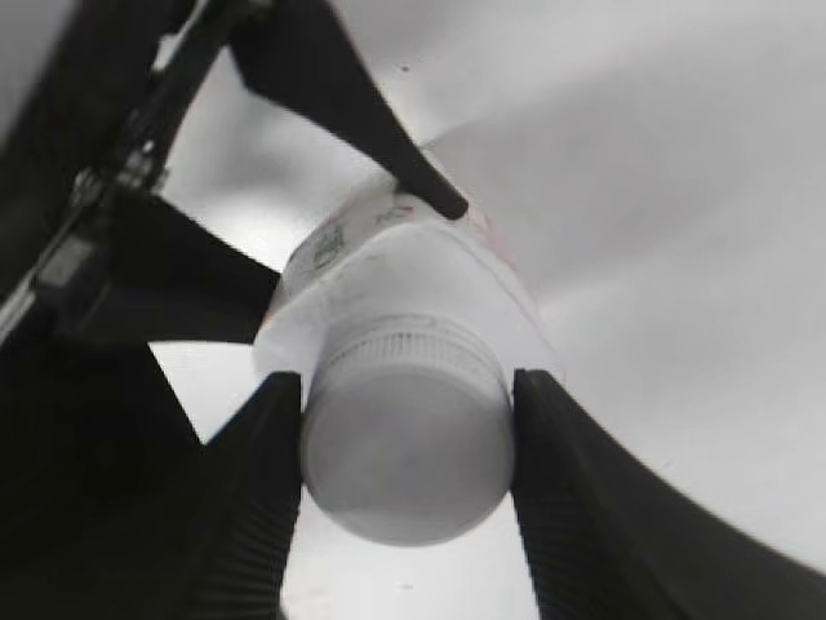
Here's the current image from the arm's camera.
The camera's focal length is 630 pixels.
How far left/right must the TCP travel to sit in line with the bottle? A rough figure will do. left by 1 millimetre
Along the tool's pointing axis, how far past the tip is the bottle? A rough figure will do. 9 millimetres
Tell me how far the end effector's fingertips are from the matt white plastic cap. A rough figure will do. 16 millimetres
